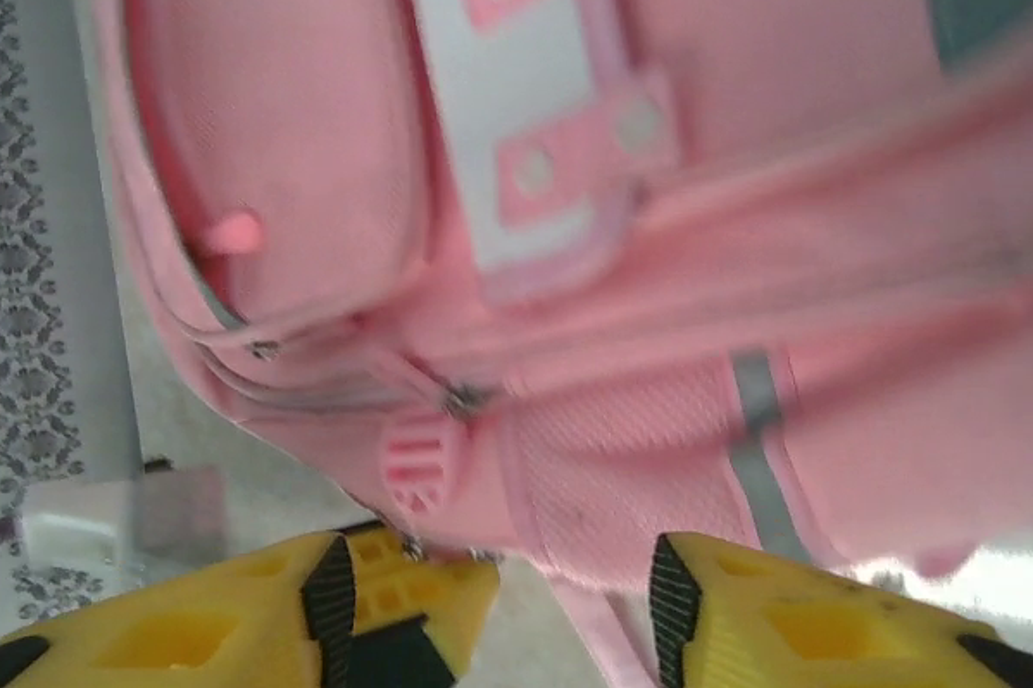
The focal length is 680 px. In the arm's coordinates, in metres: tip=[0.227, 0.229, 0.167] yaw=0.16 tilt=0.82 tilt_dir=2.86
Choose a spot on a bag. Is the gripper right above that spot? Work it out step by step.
Bag: pixel (637, 319)
Spot straight below the gripper: (788, 414)
Gap right in the picture ≈ -0.036 m
Gap up in the picture ≈ 0.021 m
Picture right, in the arm's axes = (cos(yaw), sin(yaw)) = (cos(0.16), sin(0.16)) = (0.987, 0.159)
Picture up, in the arm's axes = (-sin(yaw), cos(yaw)) = (-0.159, 0.987)
Move = gap right * picture right + gap up * picture up = -0.036 * (0.987, 0.159) + 0.021 * (-0.159, 0.987) = (-0.039, 0.015) m
Target = tip + move = (0.227, 0.229) + (-0.039, 0.015) = (0.188, 0.244) m
Length of the move = sqrt((-0.039)^2 + 0.015^2) = 0.042 m
Lined up (within 0.02 m)? 0.042 >= 0.02, so no
